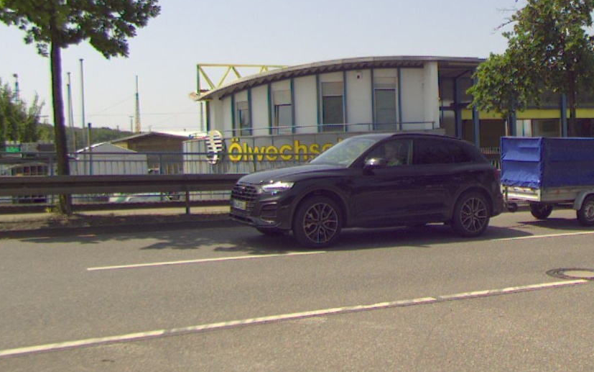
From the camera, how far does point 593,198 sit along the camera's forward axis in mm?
13707

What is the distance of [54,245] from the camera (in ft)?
33.9

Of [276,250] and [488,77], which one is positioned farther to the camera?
[488,77]

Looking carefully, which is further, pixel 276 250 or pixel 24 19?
pixel 24 19

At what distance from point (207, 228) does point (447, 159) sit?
13.4 feet

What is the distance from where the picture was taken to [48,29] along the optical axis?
1259 centimetres

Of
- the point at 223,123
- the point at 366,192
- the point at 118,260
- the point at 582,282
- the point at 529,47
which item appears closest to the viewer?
the point at 582,282

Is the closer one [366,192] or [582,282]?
[582,282]

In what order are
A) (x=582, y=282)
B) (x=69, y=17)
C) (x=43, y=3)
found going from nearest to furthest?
(x=582, y=282) < (x=43, y=3) < (x=69, y=17)

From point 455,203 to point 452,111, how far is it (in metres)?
22.3

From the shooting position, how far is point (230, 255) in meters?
9.31

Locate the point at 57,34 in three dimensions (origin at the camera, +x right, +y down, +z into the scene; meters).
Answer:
(-4.30, -2.68, 13.76)

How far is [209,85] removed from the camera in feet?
108

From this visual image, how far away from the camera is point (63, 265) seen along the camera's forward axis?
8902 millimetres

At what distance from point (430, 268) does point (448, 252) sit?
49.2 inches

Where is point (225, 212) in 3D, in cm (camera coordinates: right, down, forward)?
(-123, 45, 1307)

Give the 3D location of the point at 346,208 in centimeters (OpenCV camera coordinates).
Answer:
(76, 31, 1056)

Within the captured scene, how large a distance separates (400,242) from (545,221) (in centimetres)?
388

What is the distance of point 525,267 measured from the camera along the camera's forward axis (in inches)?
326

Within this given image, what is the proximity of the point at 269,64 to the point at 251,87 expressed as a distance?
182 centimetres

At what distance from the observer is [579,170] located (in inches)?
514

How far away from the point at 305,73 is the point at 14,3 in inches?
759

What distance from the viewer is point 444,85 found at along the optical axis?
108ft
